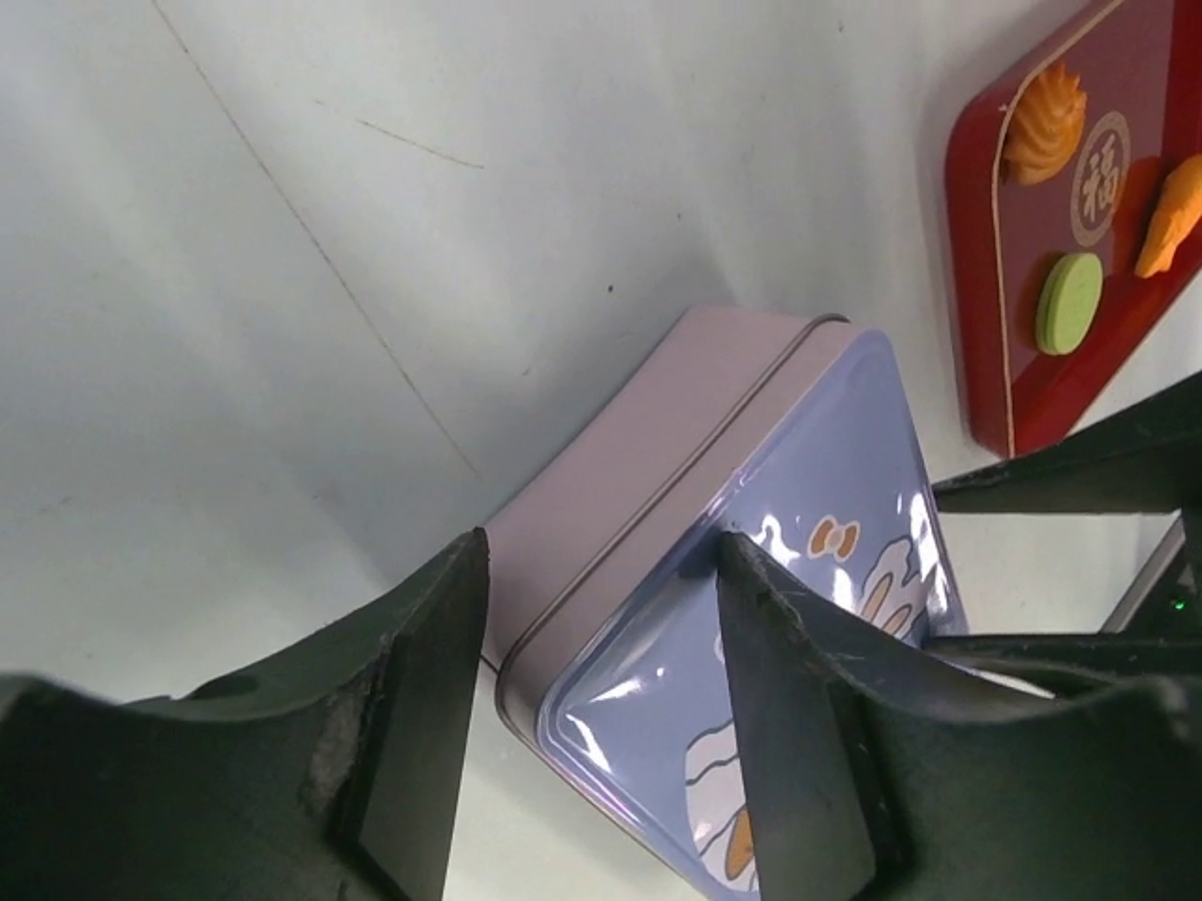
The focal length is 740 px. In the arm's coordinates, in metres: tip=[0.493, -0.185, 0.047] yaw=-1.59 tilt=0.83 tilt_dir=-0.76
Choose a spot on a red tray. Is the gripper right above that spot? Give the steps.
Red tray: pixel (1133, 51)
Going straight down, the gripper lands at: (598, 543)
Gap right in the image: about 0.307 m
Gap up in the image: about 0.132 m
Image right, in the arm's axes = (cos(yaw), sin(yaw)) = (cos(-1.59), sin(-1.59)) = (-0.019, -1.000)
Image up, in the arm's axes = (-sin(yaw), cos(yaw)) = (1.000, -0.019)
Move = gap right * image right + gap up * image up = 0.307 * (-0.019, -1.000) + 0.132 * (1.000, -0.019) = (0.126, -0.310) m
Target = tip + move = (0.493, -0.185) + (0.126, -0.310) = (0.619, -0.495) m
Distance to move = sqrt(0.126^2 + (-0.310)^2) = 0.335 m
Lined up (within 0.02 m)? 0.335 >= 0.02, so no
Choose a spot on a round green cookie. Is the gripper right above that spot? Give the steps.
Round green cookie: pixel (1071, 299)
Going straight down, the gripper lands at: (598, 543)
Gap right in the image: about 0.271 m
Gap up in the image: about 0.031 m
Image right, in the arm's axes = (cos(yaw), sin(yaw)) = (cos(-1.59), sin(-1.59)) = (-0.019, -1.000)
Image up, in the arm's axes = (-sin(yaw), cos(yaw)) = (1.000, -0.019)
Move = gap right * image right + gap up * image up = 0.271 * (-0.019, -1.000) + 0.031 * (1.000, -0.019) = (0.026, -0.272) m
Target = tip + move = (0.493, -0.185) + (0.026, -0.272) = (0.519, -0.457) m
Distance to move = sqrt(0.026^2 + (-0.272)^2) = 0.273 m
Lined up (within 0.02 m)? 0.273 >= 0.02, so no
